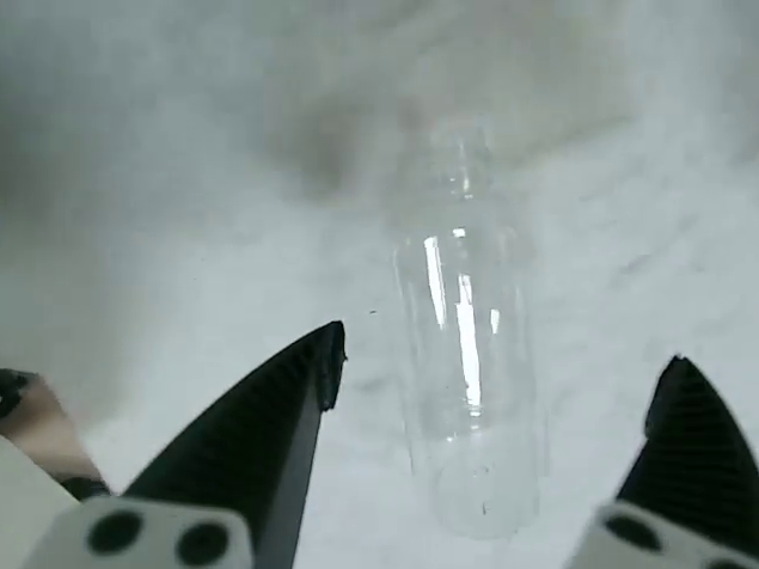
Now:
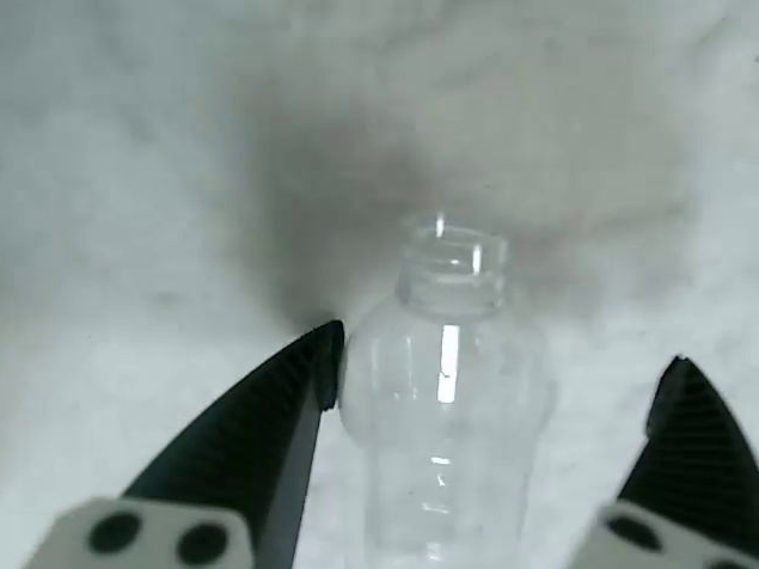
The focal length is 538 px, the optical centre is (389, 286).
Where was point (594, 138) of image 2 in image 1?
[539, 81]
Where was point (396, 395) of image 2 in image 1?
[420, 311]
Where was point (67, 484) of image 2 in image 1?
[174, 423]
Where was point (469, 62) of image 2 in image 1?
[435, 39]
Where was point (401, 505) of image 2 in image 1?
[439, 407]
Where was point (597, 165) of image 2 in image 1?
[545, 102]
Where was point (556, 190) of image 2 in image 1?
[517, 126]
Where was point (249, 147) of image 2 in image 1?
[283, 128]
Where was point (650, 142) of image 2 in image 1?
[583, 79]
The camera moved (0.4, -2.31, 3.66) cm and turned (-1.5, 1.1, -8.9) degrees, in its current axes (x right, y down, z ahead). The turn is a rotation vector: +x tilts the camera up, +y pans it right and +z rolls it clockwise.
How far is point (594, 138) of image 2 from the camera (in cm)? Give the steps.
Match in image 1: (539, 81)
Lens distortion: small
Without the rotation = (539, 81) rotated by (1.5, -1.1, 8.9) degrees = (560, 91)
Parallax in y = 91 - 138 = -47 px
Pixels from centre = 91 - 286 = -195 px
Depth = (focal length · move down - pixels from centre · move ahead) / parallax = (538 · (-2.31) - (-195) · 3.66) / (-47) = (-1242.78 - (-713.7)) / (-47) = -529.08 / (-47) = 11.3 cm
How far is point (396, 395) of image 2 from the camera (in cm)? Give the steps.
Match in image 1: (420, 311)
Lens distortion: small
Without the rotation = (420, 311) rotated by (1.5, -1.1, 8.9) degrees = (407, 301)
Parallax in y = 301 - 395 = -94 px
Pixels from centre = 301 - 286 = 15 px
Depth = (focal length · move down - pixels from centre · move ahead) / parallax = (538 · (-2.31) - 15 · 3.66) / (-94) = (-1242.78 - 54.9) / (-94) = -1297.68 / (-94) = 13.8 cm
